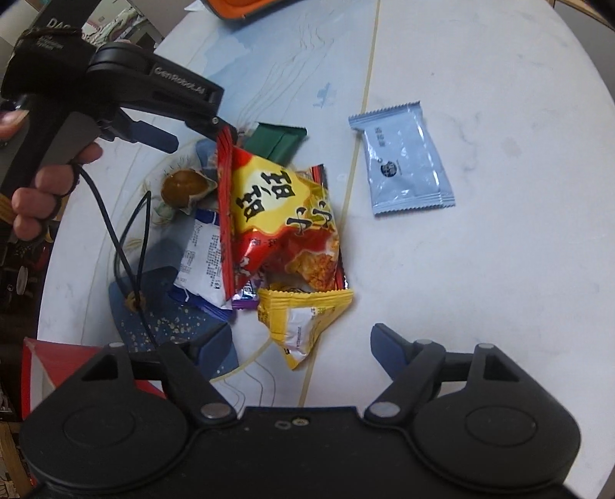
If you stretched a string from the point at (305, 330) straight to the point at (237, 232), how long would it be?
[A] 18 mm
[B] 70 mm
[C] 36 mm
B
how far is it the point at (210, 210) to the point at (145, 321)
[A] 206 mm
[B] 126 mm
B
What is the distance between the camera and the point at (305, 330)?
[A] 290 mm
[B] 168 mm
B
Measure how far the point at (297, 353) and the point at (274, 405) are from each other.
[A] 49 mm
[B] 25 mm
A
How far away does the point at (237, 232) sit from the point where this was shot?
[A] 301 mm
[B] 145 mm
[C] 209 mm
B
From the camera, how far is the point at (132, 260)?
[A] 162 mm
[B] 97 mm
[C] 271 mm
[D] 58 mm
C
